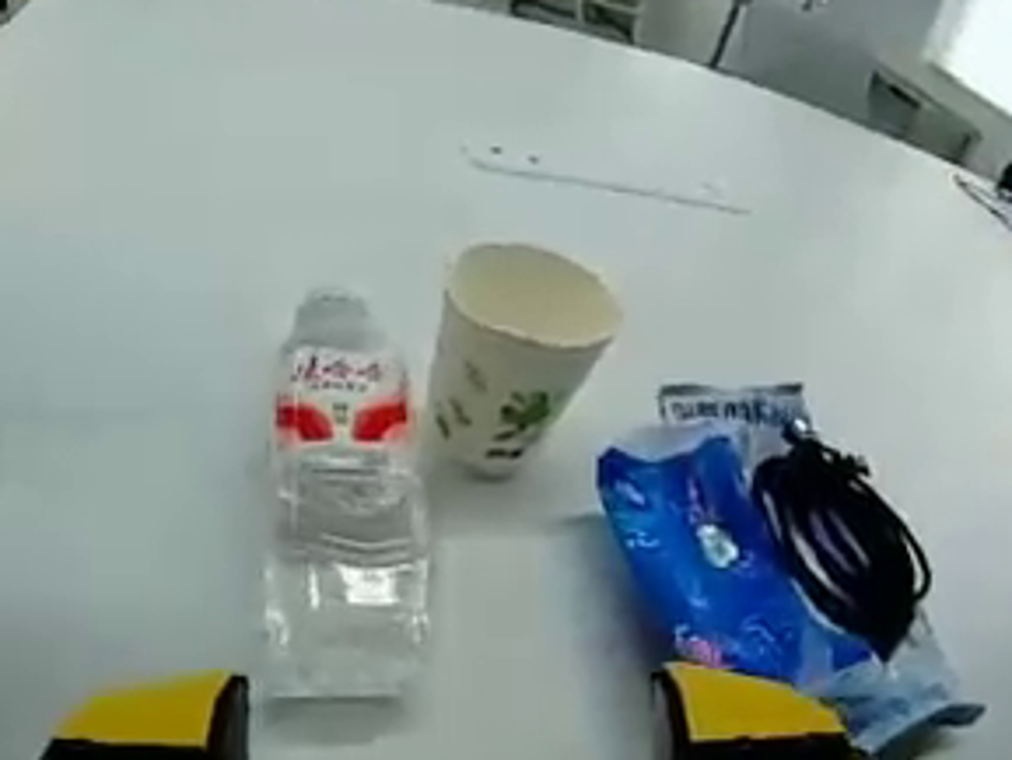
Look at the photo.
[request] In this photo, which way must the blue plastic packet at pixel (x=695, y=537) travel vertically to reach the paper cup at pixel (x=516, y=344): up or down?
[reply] Up.
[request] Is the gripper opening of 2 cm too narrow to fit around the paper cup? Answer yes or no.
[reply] Yes.
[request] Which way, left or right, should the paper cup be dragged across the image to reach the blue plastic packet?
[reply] Right.
